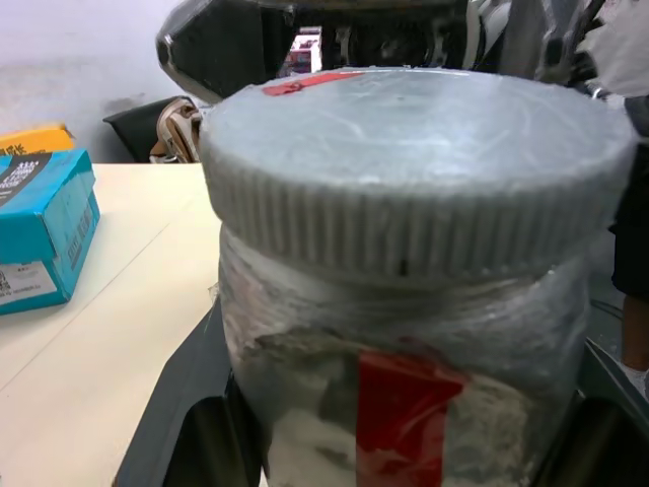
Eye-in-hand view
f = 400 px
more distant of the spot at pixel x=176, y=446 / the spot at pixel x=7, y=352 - The spot at pixel x=7, y=352.
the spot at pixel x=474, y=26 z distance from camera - 12.4 cm.
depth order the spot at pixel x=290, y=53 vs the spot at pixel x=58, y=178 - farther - The spot at pixel x=58, y=178.
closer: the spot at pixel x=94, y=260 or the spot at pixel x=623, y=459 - The spot at pixel x=623, y=459.
